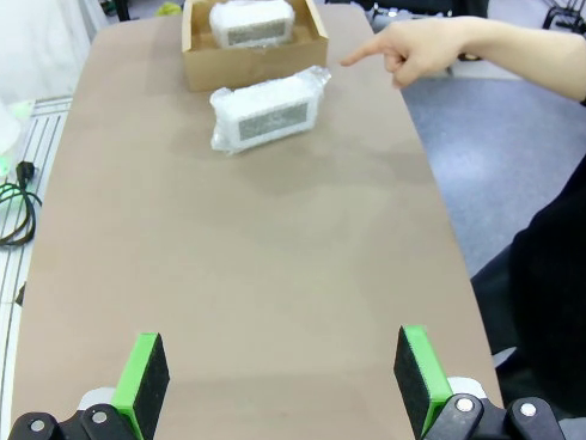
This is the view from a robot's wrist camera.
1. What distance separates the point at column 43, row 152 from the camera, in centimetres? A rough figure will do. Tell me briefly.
Close to 83 centimeters.
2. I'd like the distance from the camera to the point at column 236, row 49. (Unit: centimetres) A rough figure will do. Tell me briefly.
Around 67 centimeters.
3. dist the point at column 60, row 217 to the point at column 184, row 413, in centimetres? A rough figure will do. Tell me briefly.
Close to 34 centimeters.
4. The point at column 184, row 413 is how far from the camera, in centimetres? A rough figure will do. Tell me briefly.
Estimated at 44 centimeters.
